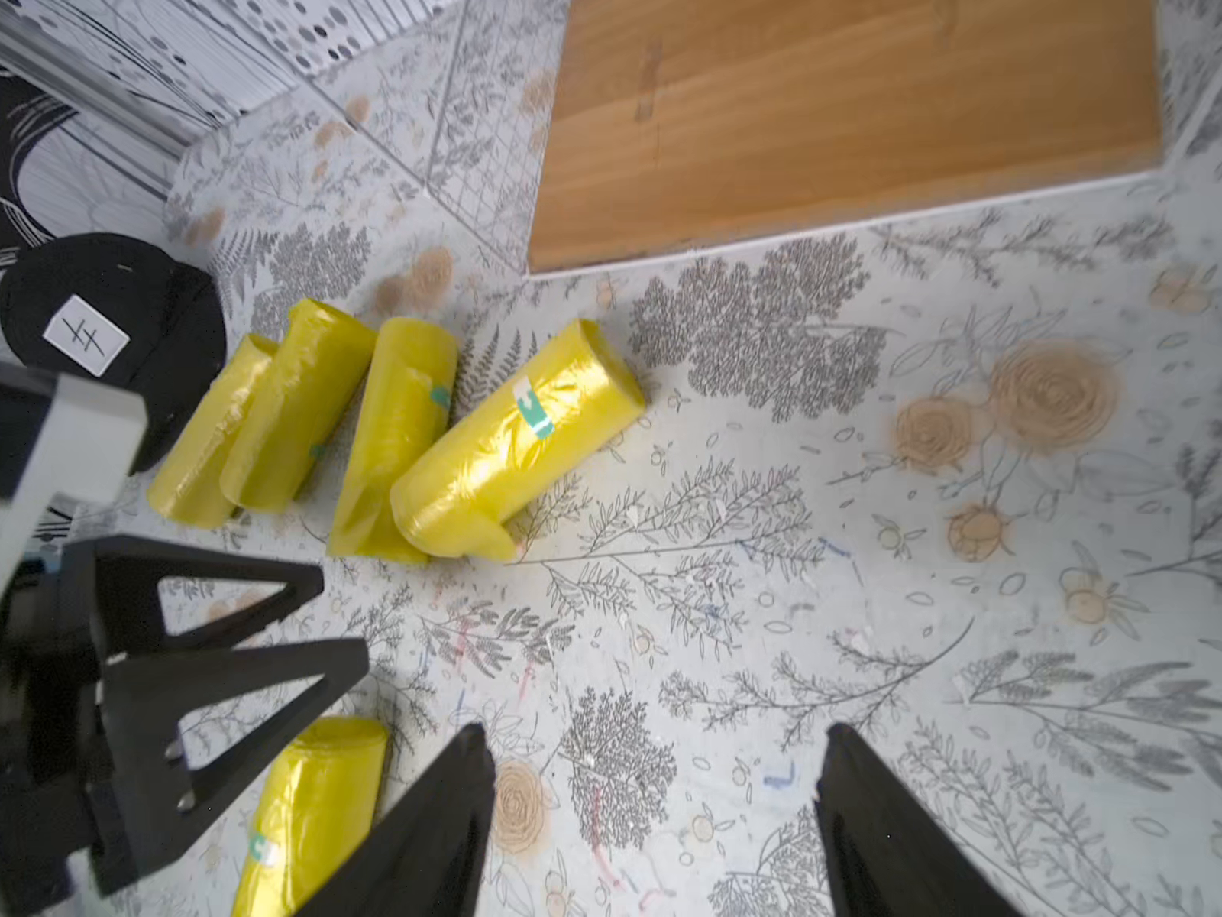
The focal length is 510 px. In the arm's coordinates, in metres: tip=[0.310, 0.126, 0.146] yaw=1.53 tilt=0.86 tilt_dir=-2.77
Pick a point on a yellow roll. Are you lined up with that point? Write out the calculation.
Yellow roll: pixel (302, 393)
Spot straight below the gripper: (792, 686)
Error right in the image ≈ -0.301 m
Error up in the image ≈ 0.158 m
Image right, in the arm's axes = (cos(yaw), sin(yaw)) = (cos(1.53), sin(1.53)) = (0.041, 0.999)
Image up, in the arm's axes = (-sin(yaw), cos(yaw)) = (-0.999, 0.041)
Move = error right · image right + error up · image up = -0.301 · (0.041, 0.999) + 0.158 · (-0.999, 0.041) = (-0.170, -0.294) m
Goal = tip + move = (0.310, 0.126) + (-0.170, -0.294) = (0.140, -0.168) m
Length of the move = √((-0.170)² + (-0.294)²) = 0.340 m
Lined up (within 0.02 m)? 0.340 ≥ 0.02, so no
